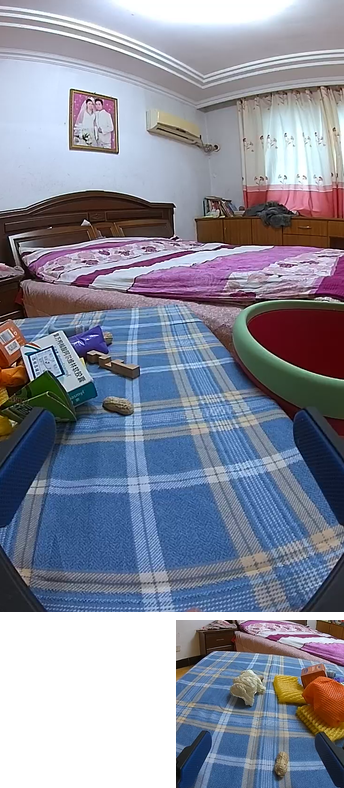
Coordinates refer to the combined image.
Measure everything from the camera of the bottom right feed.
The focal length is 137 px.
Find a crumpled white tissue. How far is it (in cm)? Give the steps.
Location: (247, 687)
Edge pixels: (238, 697), (257, 675)
Apparent size = sqrt((257 - 238)**2 + (697 - 675)**2) = 29 px
True size ~ 4.9 cm
Distance = focal length * true size / apparent size = 137 * 4.9 / 29 = 23.1 cm
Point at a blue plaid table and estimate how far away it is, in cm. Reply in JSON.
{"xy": [225, 725], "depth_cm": 17.9}
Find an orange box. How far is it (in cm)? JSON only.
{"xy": [312, 674], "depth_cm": 24.2}
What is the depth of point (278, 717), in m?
0.203
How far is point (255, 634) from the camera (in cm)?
148.6
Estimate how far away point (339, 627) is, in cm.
261.4
